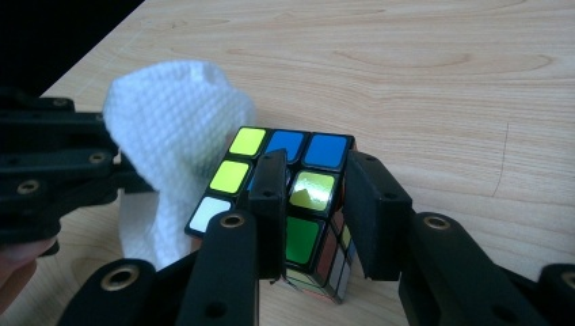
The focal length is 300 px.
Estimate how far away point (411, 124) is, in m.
0.18
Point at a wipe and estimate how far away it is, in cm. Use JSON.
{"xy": [176, 107], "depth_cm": 12.1}
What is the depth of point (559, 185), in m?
0.13
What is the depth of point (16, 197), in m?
0.09
